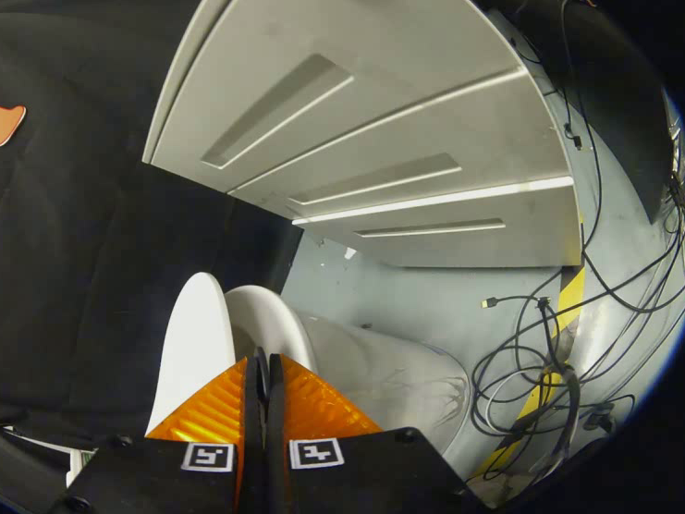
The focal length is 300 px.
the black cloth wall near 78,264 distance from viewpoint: 680 mm
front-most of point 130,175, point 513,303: point 513,303
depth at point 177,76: 154 mm
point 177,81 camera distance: 160 mm
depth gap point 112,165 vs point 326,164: 434 mm
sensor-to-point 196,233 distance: 962 mm
